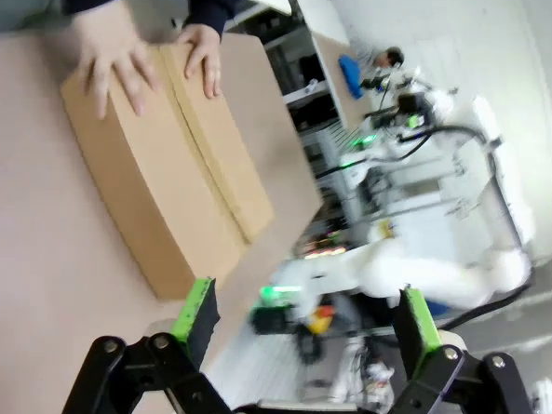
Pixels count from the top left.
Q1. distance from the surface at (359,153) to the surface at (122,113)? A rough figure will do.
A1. Around 65 inches.

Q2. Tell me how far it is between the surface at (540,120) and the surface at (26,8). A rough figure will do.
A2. Around 149 inches.

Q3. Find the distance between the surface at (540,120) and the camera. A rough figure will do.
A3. Around 93 inches.

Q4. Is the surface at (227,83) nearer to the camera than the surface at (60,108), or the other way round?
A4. The surface at (60,108).

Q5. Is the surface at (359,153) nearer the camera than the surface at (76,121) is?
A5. No.

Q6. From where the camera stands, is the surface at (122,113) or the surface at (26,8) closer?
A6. The surface at (122,113).

